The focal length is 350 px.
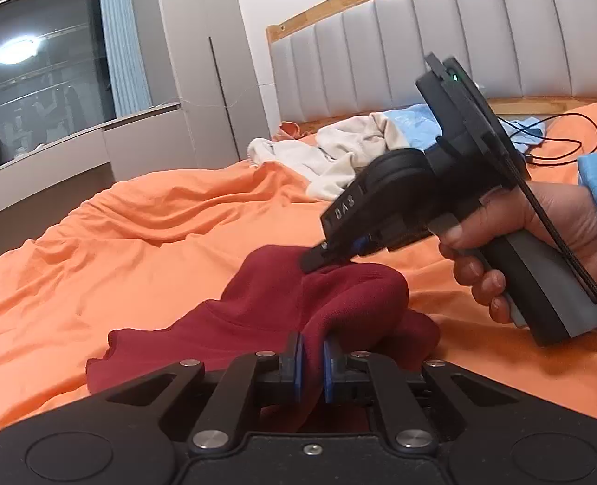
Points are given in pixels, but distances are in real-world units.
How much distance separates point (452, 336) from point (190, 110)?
189.8cm

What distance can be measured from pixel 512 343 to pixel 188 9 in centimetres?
220.8

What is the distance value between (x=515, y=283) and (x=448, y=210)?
0.07 m

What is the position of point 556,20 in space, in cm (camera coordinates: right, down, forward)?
(69.0, -62.1, 60.0)

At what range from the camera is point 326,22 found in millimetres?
1211

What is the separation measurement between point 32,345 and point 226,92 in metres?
1.84

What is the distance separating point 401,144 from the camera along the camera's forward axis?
0.69 m

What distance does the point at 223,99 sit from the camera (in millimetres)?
1907

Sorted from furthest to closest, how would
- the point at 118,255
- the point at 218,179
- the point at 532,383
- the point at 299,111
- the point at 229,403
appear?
1. the point at 299,111
2. the point at 218,179
3. the point at 118,255
4. the point at 532,383
5. the point at 229,403

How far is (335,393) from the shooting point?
3.88 inches

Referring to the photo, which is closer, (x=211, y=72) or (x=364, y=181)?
(x=364, y=181)

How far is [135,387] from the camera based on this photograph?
82 mm

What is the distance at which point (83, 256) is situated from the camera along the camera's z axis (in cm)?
71.5

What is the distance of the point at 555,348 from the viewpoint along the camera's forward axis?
189 mm

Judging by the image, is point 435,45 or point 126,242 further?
point 435,45

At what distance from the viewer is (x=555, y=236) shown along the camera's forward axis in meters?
0.15

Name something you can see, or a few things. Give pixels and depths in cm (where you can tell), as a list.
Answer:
- black cable [564,139]
- grey padded headboard [448,37]: 88.0 cm
- window [44,74]
- orange bed sheet [100,251]: 73.2 cm
- small dark red garment [262,307]

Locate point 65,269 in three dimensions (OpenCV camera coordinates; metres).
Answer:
(-0.551, 0.057, 0.684)
